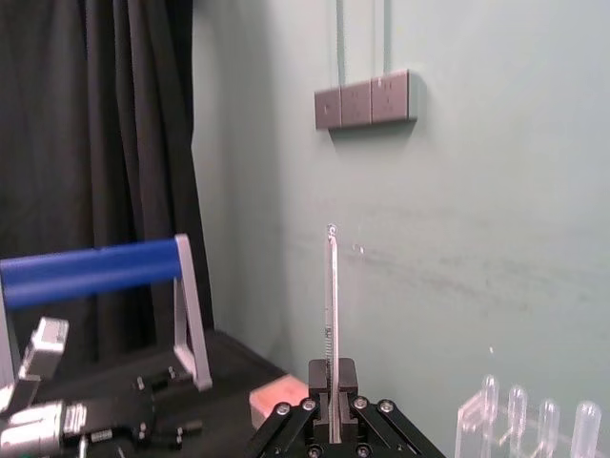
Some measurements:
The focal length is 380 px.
Which is further into the scene, the point at (x=84, y=41) or the point at (x=213, y=443)?
the point at (x=84, y=41)

what's the real distance the point at (x=143, y=307) to the point at (x=572, y=371)
Give it in m. Roughly is fine.
1.09 metres

which one closer to camera, the point at (x=1, y=353) or the point at (x=270, y=106)?
the point at (x=1, y=353)

What depth does the camera see the point at (x=143, y=307) at, in m? Roughly is fine.
1.16 metres

camera to the point at (x=135, y=372) distance pls
Give it in m. Roughly is fine.
0.75 metres

From this vantage point, how far off is the point at (x=572, y=371), in m? Roughly is fine.
0.60 metres

Length of the straight line joining the point at (x=1, y=353) and the point at (x=270, y=106), in m? Roughly is fine.
0.85 metres

